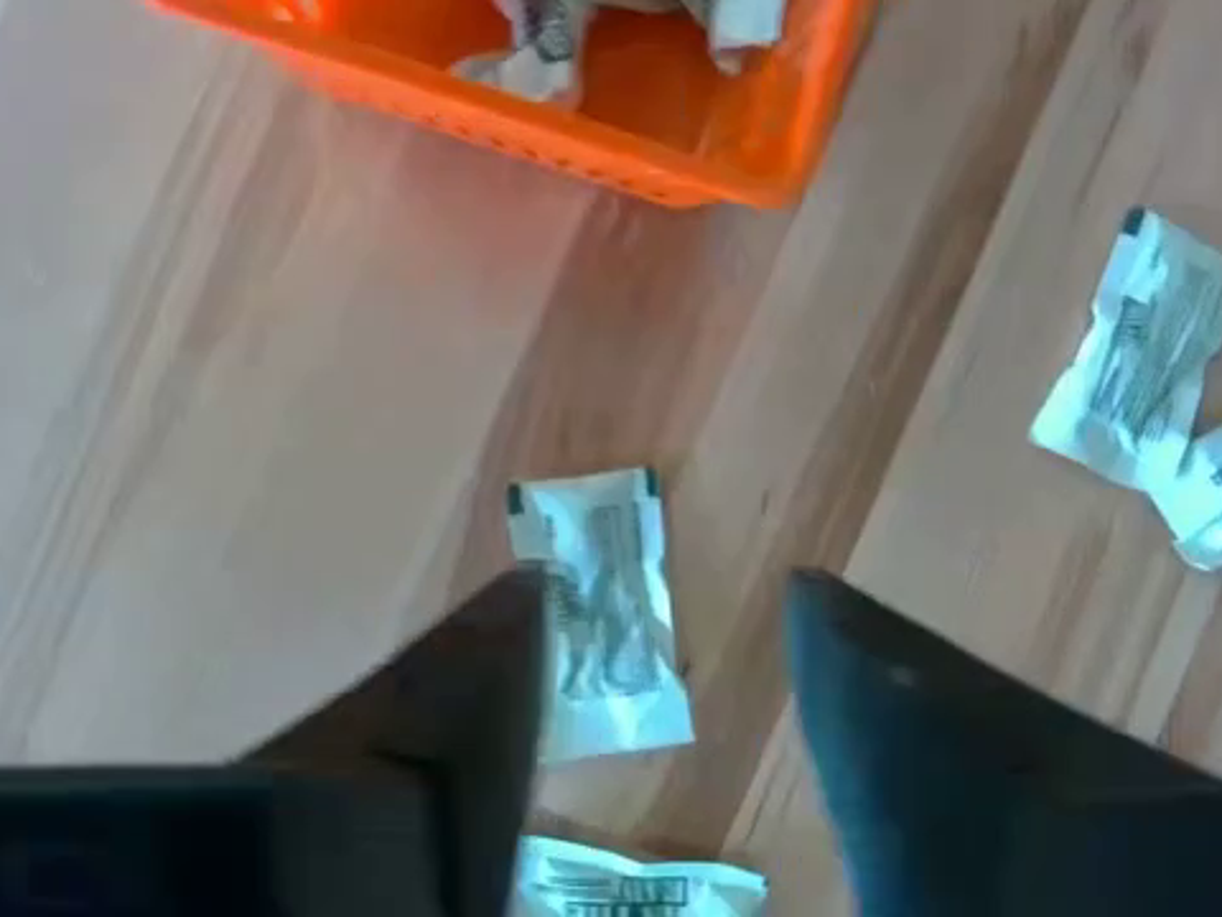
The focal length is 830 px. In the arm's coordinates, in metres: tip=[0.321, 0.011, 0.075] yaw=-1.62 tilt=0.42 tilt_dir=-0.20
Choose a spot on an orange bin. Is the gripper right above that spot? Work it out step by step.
Orange bin: at (658, 98)
Going straight down, the gripper lands at: (627, 575)
Gap right in the picture ≈ 0.007 m
Gap up in the picture ≈ 0.108 m
Picture right, in the arm's axes = (cos(yaw), sin(yaw)) = (cos(-1.62), sin(-1.62)) = (-0.049, -0.999)
Picture up, in the arm's axes = (-sin(yaw), cos(yaw)) = (0.999, -0.049)
Move = gap right × picture right + gap up × picture up = 0.007 × (-0.049, -0.999) + 0.108 × (0.999, -0.049) = (0.108, -0.012) m
New position = tip + move = (0.321, 0.011) + (0.108, -0.012) = (0.429, -0.001) m
Distance to move = √(0.108² + (-0.012)²) = 0.109 m
Lined up (within 0.02 m)? 0.109 ≥ 0.02, so no
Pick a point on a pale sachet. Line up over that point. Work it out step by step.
Pale sachet: at (1121, 406)
Going straight down, the gripper lands at: (627, 575)
Gap right in the picture ≈ 0.117 m
Gap up in the picture ≈ 0.040 m
Picture right, in the arm's axes = (cos(yaw), sin(yaw)) = (cos(-1.62), sin(-1.62)) = (-0.049, -0.999)
Picture up, in the arm's axes = (-sin(yaw), cos(yaw)) = (0.999, -0.049)
Move = gap right × picture right + gap up × picture up = 0.117 × (-0.049, -0.999) + 0.040 × (0.999, -0.049) = (0.034, -0.119) m
New position = tip + move = (0.321, 0.011) + (0.034, -0.119) = (0.355, -0.108) m
Distance to move = √(0.034² + (-0.119)²) = 0.124 m
Already lined up (within 0.02 m)? 0.124 ≥ 0.02, so no
